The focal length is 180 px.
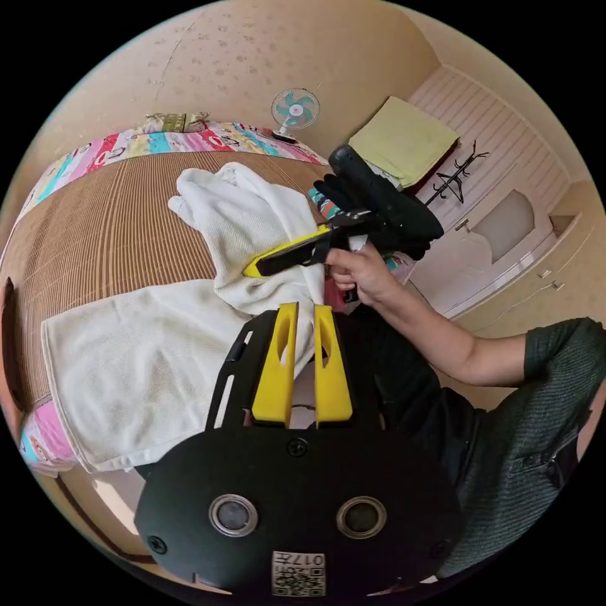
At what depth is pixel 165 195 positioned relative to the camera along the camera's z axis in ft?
1.066

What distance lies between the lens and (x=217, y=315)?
0.244 m

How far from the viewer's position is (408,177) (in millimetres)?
1297

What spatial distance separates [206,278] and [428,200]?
220.1 cm

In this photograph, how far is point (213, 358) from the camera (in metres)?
0.212

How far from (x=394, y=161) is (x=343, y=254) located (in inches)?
77.55

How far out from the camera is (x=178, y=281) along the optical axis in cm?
26.4

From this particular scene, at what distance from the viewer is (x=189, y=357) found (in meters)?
0.208

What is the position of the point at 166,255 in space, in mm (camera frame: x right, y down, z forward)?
(-263, -101, 270)

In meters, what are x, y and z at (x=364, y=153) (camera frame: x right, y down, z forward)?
(0.647, -1.674, 1.416)

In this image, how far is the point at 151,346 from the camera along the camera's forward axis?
0.189m

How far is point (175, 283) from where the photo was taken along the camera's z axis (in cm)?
25.5

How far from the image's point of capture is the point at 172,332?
0.211 m

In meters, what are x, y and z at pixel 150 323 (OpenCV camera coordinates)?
(-0.231, 0.022, 0.206)
